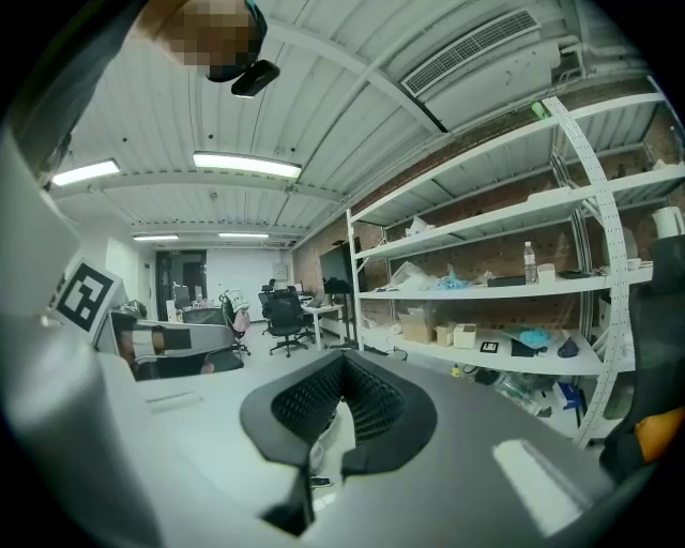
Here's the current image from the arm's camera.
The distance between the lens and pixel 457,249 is 1.3 m.
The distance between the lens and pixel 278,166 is 1.4 m.
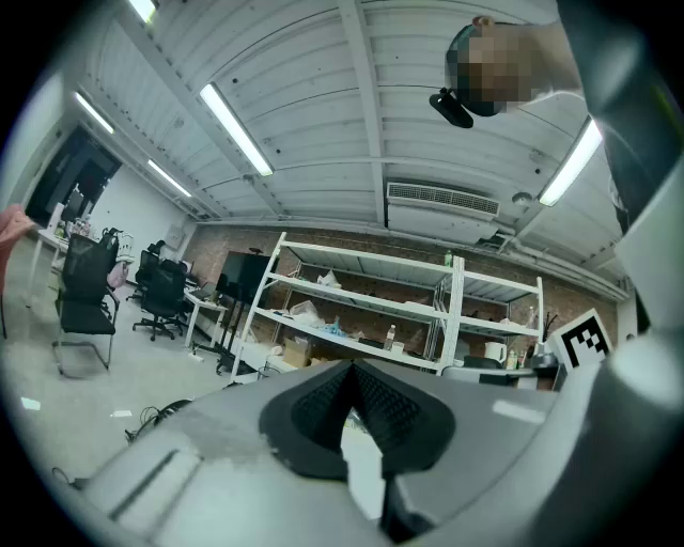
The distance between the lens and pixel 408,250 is 2.0 m.
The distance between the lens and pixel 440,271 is 1.3 m.
